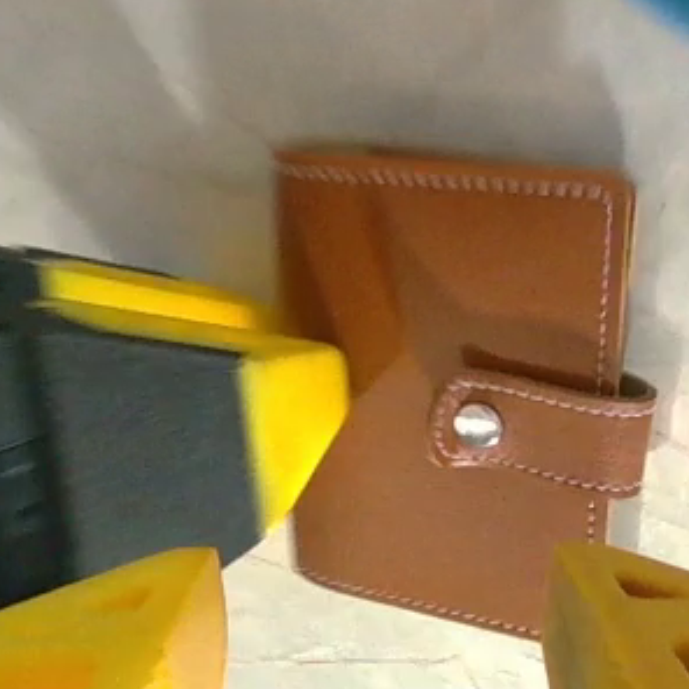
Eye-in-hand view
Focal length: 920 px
If the image is split into two equal columns numbered 0 and 1 from the right, which holds the wallet, column 0 or column 1?
(1) column 0 (2) column 1
Answer: 1
To get the wallet out of the picture by the shortest sideways route, do I slide it right or left?
(1) left (2) right
Answer: 2
